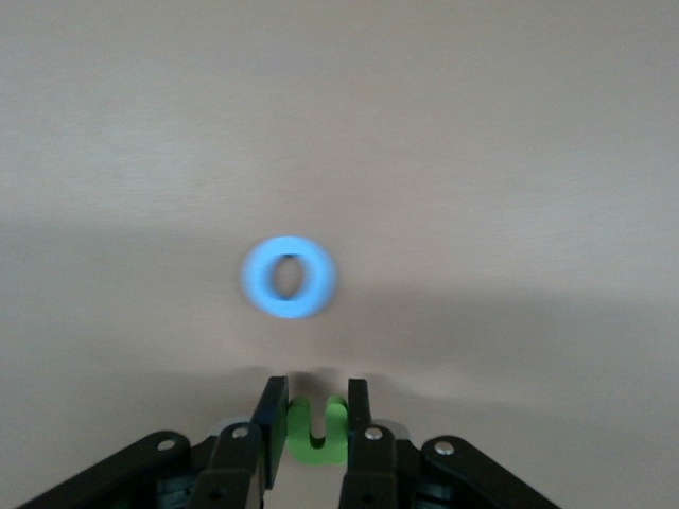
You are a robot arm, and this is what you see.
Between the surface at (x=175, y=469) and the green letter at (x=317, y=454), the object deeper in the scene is the green letter at (x=317, y=454).
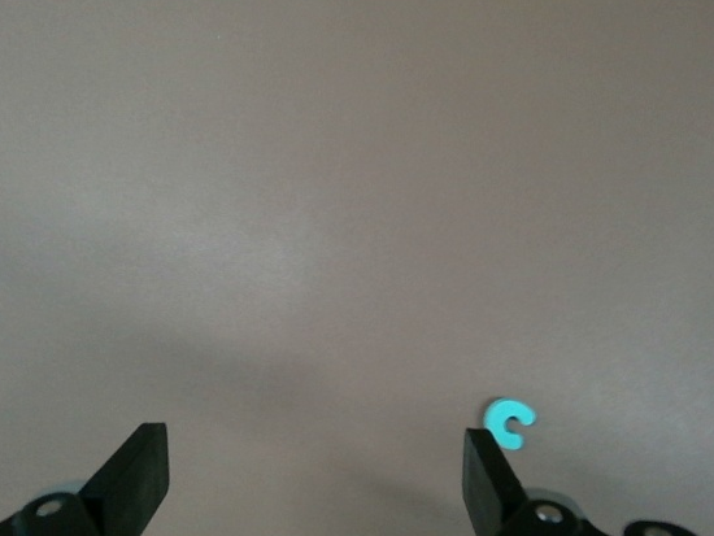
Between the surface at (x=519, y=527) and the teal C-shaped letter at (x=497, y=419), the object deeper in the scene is the teal C-shaped letter at (x=497, y=419).
